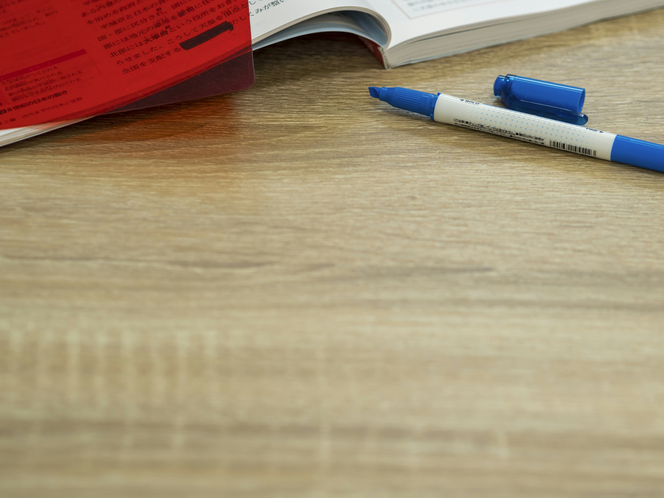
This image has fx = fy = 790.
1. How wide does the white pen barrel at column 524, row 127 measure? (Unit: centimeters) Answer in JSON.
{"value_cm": 0.9}
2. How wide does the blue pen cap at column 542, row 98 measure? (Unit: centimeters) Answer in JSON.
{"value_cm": 1.3}
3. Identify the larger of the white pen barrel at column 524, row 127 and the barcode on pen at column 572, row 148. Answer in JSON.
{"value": "white pen barrel"}
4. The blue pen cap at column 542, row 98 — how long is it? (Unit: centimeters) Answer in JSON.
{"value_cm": 3.8}
